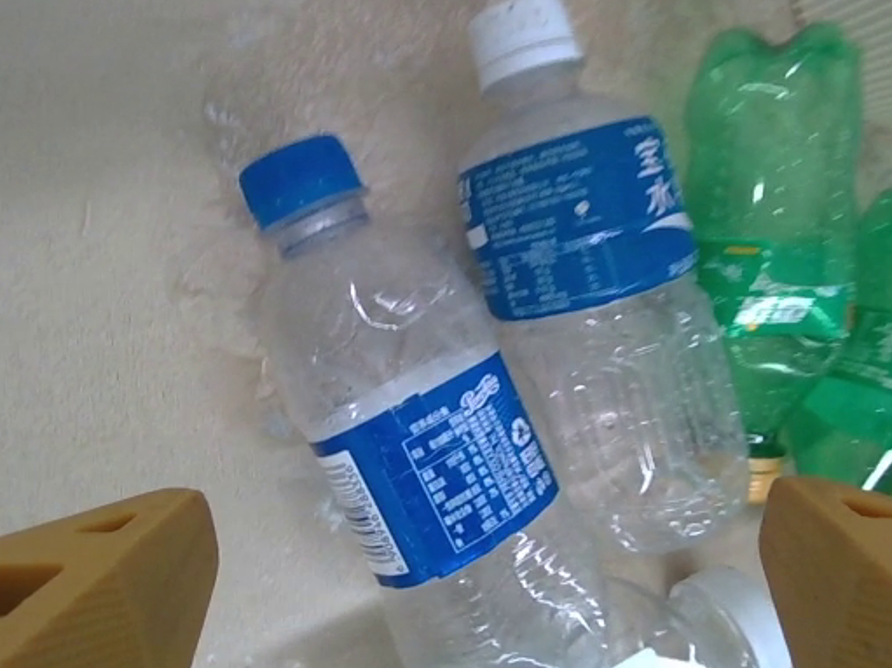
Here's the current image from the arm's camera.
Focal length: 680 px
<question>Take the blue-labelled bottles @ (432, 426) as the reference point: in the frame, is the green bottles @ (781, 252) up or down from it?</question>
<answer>up</answer>
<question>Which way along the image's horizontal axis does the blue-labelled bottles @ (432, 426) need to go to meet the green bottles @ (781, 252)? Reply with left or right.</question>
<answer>right</answer>
